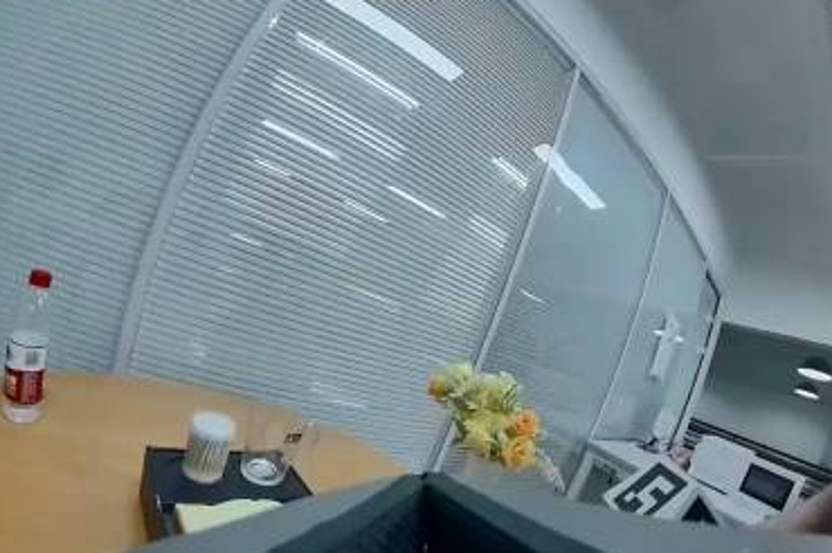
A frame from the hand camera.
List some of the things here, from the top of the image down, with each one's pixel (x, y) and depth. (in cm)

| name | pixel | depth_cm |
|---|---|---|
| yellow flower bouquet | [489, 419] | 43.9 |
| yellow object | [522, 423] | 39.5 |
| clear glass mug | [275, 437] | 39.3 |
| white ribbed cup | [210, 441] | 34.3 |
| yellow object | [520, 455] | 37.9 |
| black tray | [165, 484] | 30.6 |
| yellow object | [187, 518] | 27.2 |

